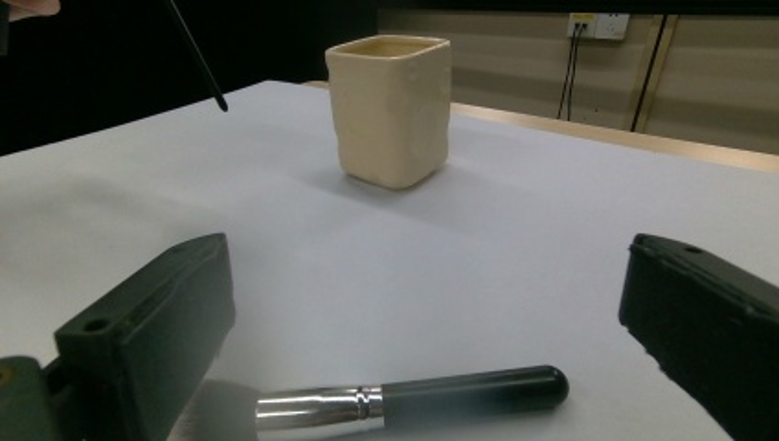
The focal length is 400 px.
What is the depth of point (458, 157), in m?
0.388
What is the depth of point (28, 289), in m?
0.258
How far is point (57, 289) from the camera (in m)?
0.256
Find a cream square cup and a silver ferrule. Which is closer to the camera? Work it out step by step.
Cream square cup: at (394, 109), depth ~ 29.3 cm
Silver ferrule: at (318, 412), depth ~ 16.1 cm
Compare the depths: 16.1 < 29.3
Closer to the camera: silver ferrule
